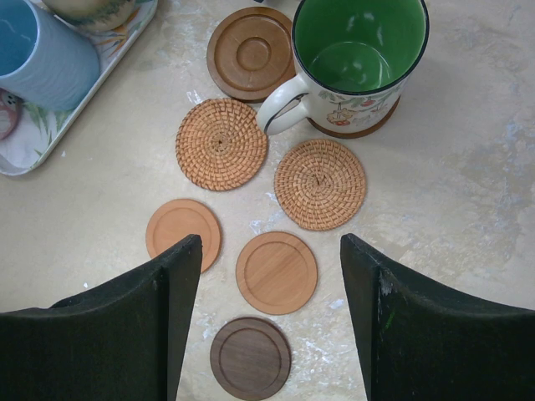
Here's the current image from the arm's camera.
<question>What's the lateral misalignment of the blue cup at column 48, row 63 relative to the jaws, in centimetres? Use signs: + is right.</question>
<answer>-22.8</answer>
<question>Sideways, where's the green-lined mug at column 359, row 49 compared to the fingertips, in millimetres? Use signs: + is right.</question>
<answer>90</answer>
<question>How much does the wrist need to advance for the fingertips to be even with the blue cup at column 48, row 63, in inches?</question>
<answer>9.4</answer>
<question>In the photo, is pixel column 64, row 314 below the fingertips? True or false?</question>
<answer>true</answer>
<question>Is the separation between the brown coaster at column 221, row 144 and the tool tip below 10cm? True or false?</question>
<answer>false</answer>
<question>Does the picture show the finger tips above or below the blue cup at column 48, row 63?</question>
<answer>below</answer>
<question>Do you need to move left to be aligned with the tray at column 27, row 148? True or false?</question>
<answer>true</answer>
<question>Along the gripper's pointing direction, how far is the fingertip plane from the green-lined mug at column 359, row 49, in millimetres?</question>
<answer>252</answer>
